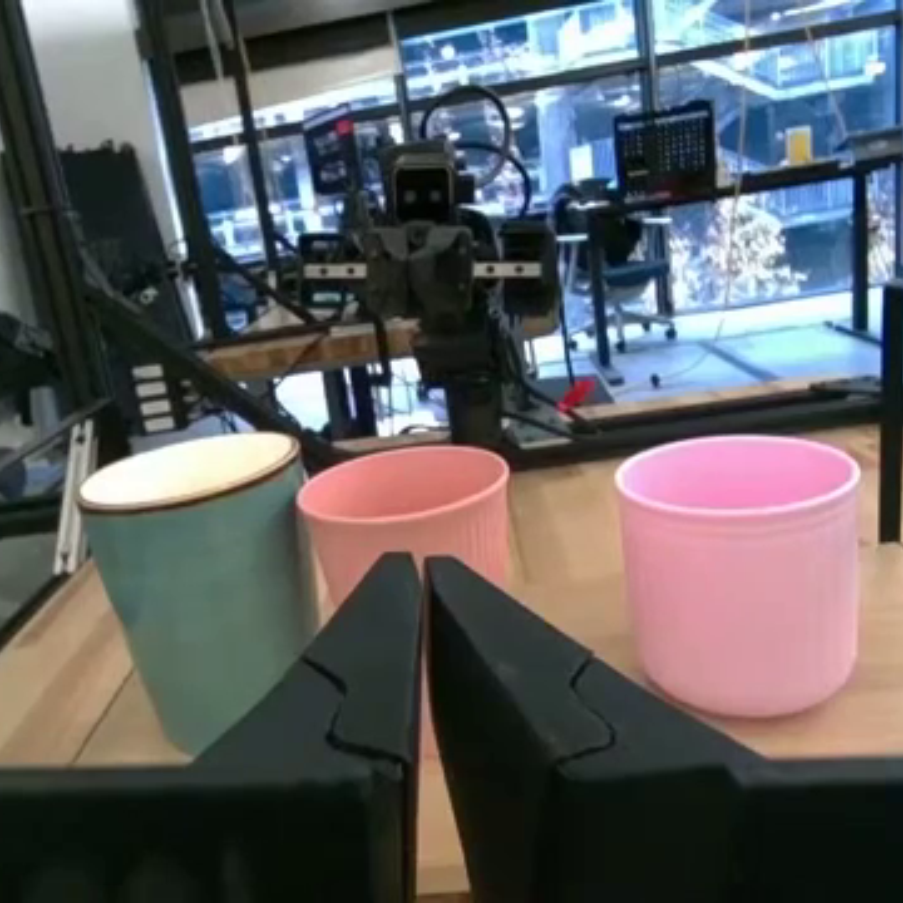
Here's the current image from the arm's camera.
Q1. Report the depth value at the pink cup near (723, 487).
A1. about 34.6 cm

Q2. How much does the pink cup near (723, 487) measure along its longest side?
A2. about 11.2 cm

